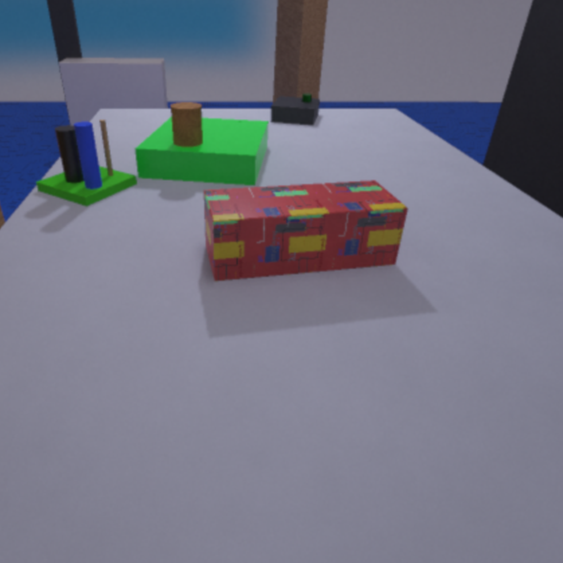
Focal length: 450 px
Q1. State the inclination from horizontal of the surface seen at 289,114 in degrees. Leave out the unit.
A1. 89

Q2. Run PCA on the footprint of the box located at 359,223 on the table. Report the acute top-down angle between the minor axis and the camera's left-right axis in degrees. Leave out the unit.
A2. 73

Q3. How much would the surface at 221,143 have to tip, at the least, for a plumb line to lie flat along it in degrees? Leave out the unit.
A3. 90

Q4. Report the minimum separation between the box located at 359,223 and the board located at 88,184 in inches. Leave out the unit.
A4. 6.0

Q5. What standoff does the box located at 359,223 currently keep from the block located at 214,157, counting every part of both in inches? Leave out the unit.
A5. 5.3

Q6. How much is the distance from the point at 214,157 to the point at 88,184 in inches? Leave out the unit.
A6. 5.6

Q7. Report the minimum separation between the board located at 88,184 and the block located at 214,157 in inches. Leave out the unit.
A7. 0.6

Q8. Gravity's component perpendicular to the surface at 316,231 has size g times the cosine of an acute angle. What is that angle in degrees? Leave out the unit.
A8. 90

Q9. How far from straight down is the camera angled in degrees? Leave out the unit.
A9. 57

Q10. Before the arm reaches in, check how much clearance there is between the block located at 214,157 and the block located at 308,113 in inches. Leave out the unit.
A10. 5.4

